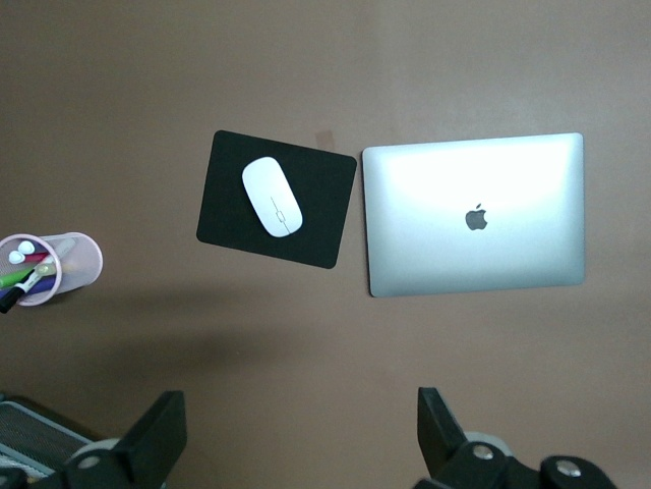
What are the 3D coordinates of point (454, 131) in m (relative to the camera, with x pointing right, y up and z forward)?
(0.174, 0.162, 0.543)

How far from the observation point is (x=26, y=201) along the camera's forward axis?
0.571 m

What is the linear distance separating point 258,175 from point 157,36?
0.798 feet

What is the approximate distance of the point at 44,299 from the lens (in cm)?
47.9

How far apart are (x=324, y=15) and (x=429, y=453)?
0.560 m

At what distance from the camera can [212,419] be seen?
1.950 ft

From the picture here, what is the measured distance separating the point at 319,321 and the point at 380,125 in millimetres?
290

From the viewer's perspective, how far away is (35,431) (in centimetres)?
56.4

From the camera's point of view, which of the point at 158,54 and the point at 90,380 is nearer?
the point at 158,54

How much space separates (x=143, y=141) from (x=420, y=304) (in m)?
0.459

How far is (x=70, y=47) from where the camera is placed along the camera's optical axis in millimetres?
549

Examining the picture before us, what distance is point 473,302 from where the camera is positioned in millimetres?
565

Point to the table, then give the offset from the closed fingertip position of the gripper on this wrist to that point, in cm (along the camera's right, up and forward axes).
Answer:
(300, 422), offset (-3.2, -19.8, 42.6)

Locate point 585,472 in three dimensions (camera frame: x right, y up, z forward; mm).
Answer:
(61, -53, 92)

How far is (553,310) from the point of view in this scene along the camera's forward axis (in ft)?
1.844

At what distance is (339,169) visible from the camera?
55.3 cm

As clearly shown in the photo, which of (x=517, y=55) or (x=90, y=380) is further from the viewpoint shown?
(x=90, y=380)
